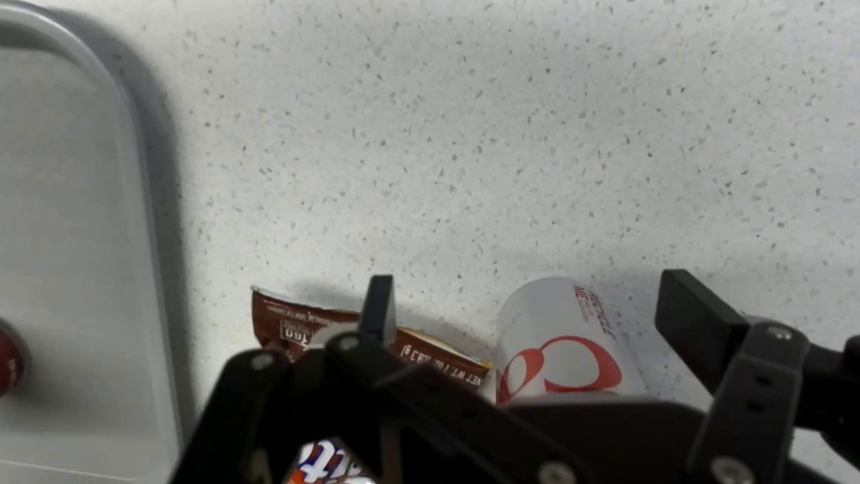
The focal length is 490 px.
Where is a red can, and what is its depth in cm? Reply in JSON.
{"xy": [562, 355], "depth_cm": 17.4}
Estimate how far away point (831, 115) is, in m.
0.207
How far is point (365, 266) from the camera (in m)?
0.254
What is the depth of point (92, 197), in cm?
25.6
